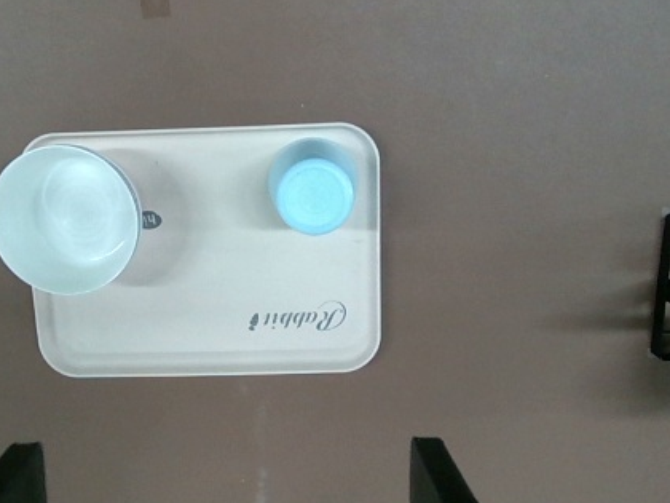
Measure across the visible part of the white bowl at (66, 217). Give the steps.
Real size: about 11.9 cm
Edge pixels: (9, 164), (118, 273)
Apparent size = sqrt((118 - 9)^2 + (273 - 164)^2) = 154 px
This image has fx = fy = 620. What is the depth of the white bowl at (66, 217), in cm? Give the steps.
Distance = focal length * real size / apparent size = 620 * 11.9 / 154 = 47.9 cm
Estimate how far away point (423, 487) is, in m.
0.14
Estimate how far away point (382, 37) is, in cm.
50.4
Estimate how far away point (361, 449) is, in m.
0.58
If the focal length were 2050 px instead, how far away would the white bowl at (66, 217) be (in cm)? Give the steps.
Distance = focal length * real size / apparent size = 2050 * 11.9 / 154 = 158.4 cm
